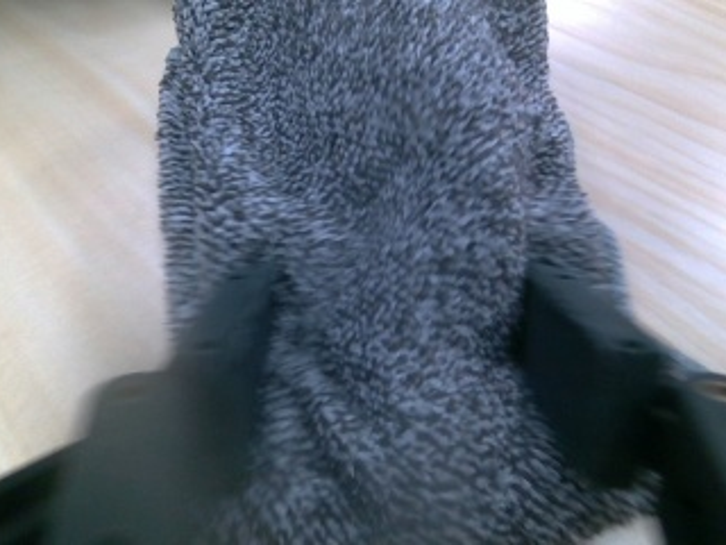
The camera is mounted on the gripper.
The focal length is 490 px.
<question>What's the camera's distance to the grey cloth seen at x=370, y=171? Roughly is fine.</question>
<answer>10cm</answer>
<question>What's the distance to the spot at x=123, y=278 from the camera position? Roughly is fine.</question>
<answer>12cm</answer>
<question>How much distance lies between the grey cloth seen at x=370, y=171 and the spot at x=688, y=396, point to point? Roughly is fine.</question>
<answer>7cm</answer>
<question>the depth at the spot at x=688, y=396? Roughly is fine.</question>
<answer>6cm</answer>
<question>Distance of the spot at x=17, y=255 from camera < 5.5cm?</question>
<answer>No</answer>
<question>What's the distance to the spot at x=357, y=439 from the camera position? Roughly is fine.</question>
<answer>8cm</answer>
